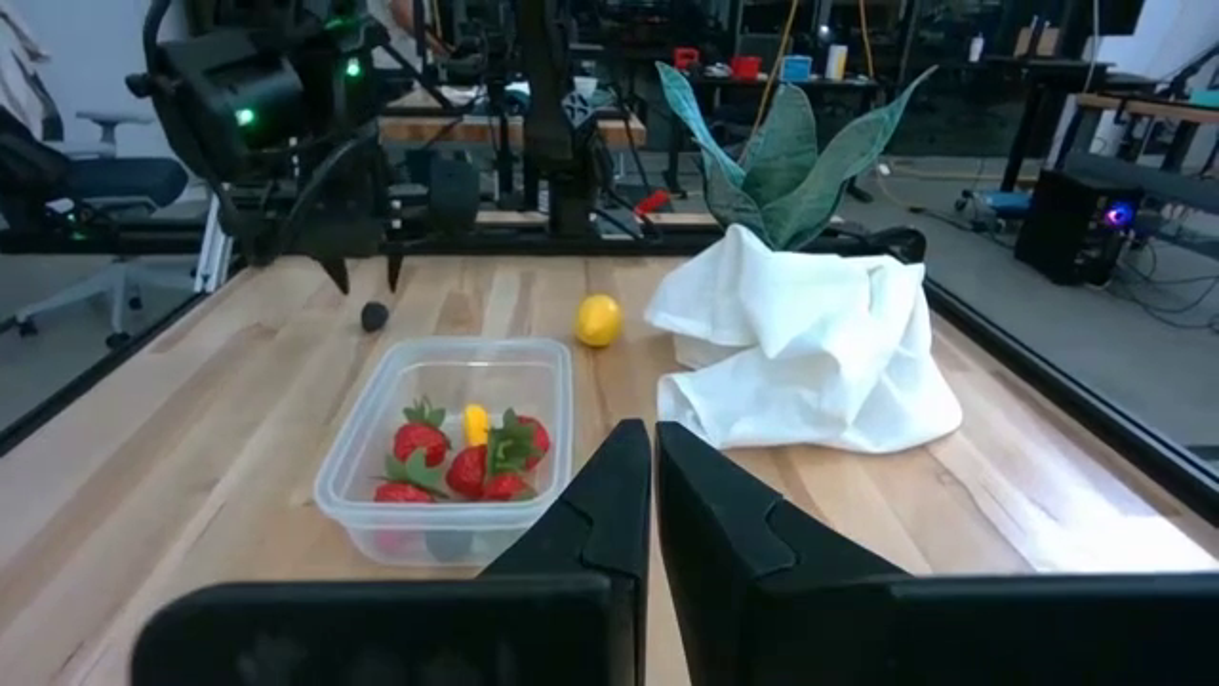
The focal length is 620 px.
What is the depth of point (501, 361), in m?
0.420
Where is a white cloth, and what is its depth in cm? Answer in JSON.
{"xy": [810, 355], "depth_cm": 38.5}
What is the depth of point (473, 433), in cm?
36.7
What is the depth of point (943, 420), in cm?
42.2
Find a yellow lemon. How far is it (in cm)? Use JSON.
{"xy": [597, 319], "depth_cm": 51.0}
